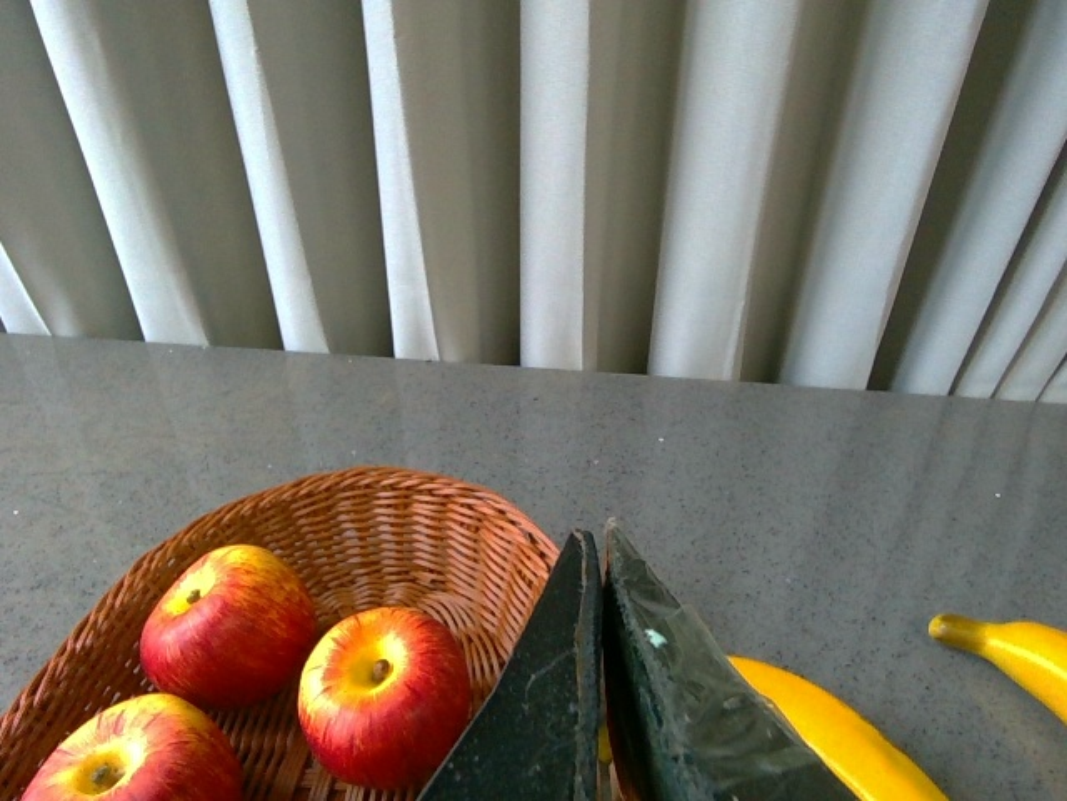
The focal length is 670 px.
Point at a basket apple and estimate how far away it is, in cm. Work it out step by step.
Location: (384, 701)
Edge pixels: (299, 698), (470, 698)
Span in the image = 470 − 299 = 171 px
True span ≈ 7.0 cm
Depth = focal length × true span / span in the image = 670 × 7.0 / 171 = 27.4 cm
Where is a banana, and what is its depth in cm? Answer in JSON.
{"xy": [854, 750], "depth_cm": 29.2}
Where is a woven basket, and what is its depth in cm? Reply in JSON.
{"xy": [372, 534], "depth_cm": 40.1}
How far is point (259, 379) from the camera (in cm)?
65.0
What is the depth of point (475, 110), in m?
0.560
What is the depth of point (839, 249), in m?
0.574
